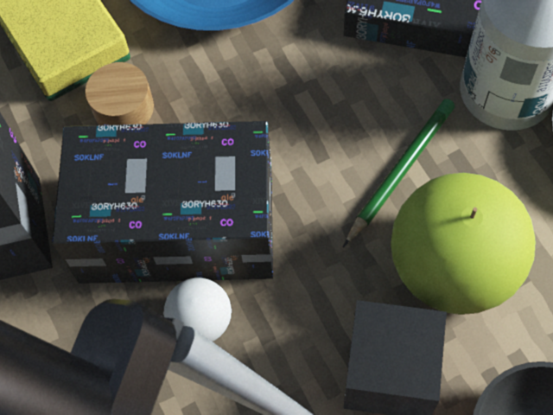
Input: Which is the more distant of the point at (123,347) and the block at pixel (395,360)?
1: the block at pixel (395,360)
2: the point at (123,347)
Output: 1: the block at pixel (395,360)
Input: Which is the more distant of the point at (475,11) and the box at pixel (165,202)?
1: the box at pixel (165,202)
2: the point at (475,11)
Output: 2: the point at (475,11)
Input: Please report the distance between the lens and the pen at pixel (401,169).
1: 284 centimetres
2: 60 centimetres
3: 131 centimetres
4: 28 centimetres
Output: 2: 60 centimetres
Input: does the ball at pixel (200,307) sit further than 70 centimetres away from the lens
1: No
2: Yes
Output: 1: No
